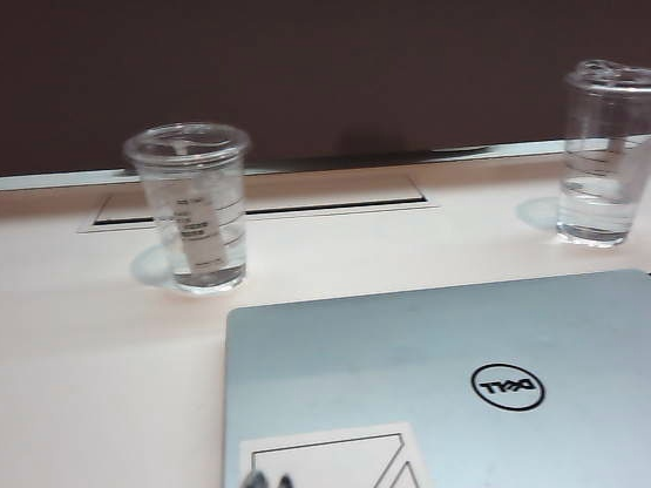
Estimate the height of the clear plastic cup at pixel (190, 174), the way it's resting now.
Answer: I'd say 4.8 inches.
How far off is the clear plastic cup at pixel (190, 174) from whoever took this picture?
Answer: Close to 15.3 inches.
